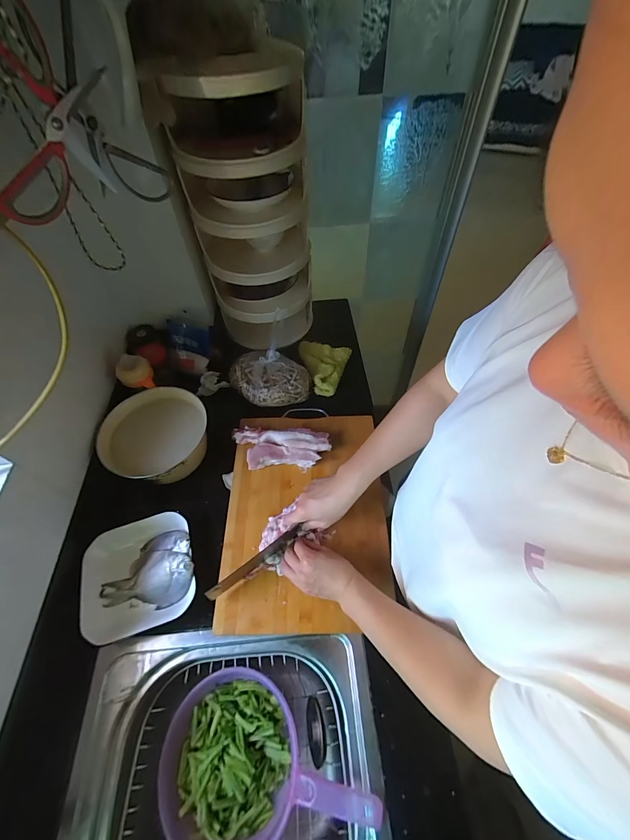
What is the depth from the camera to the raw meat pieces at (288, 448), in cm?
67.8
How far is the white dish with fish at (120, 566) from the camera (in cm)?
57.0
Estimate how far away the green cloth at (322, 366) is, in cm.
84.2
